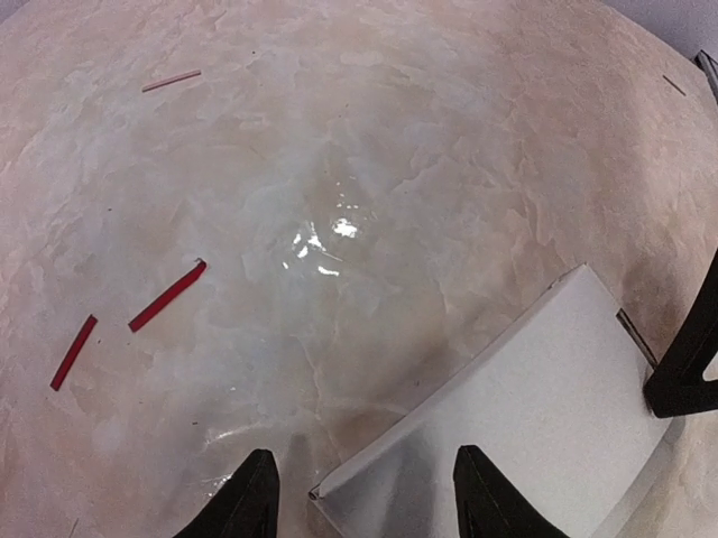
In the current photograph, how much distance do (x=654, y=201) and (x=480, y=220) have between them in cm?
13.4

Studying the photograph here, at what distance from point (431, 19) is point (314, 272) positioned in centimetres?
20.9

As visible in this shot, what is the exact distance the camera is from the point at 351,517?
9.9cm

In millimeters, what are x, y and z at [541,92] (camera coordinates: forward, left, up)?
(222, -118, 115)

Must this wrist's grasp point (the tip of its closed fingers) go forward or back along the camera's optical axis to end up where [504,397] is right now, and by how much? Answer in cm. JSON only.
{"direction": "forward", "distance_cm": 2.0}

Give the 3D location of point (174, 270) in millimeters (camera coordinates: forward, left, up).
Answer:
(148, 75, 0)

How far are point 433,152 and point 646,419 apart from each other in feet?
0.506

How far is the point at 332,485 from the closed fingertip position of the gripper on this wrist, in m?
0.016

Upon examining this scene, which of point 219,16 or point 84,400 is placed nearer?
point 84,400

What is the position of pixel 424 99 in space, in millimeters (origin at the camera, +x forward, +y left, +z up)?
(202, -35, 93)

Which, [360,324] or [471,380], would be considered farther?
[360,324]

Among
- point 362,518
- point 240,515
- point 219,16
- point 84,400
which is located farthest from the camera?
point 219,16

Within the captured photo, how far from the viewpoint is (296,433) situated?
0.426 feet

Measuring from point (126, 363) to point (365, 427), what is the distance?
0.093 metres

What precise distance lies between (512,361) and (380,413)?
0.163 feet

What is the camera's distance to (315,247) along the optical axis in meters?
0.159

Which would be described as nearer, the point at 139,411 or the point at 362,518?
the point at 362,518

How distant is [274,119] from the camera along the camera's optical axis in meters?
0.184

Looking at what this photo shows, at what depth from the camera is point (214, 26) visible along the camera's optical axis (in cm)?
21.4

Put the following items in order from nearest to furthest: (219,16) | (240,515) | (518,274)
(240,515)
(518,274)
(219,16)

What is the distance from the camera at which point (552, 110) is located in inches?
8.49

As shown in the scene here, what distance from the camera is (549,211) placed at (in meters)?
0.182

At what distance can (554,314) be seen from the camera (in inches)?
5.04

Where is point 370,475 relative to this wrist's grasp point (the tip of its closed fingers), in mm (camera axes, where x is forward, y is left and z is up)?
(9, -2, -8)

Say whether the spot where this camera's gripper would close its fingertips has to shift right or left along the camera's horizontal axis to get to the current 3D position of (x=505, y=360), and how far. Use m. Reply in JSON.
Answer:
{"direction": "right", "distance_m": 0.045}

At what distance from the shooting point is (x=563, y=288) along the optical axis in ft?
0.439

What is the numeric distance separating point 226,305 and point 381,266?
0.063 meters
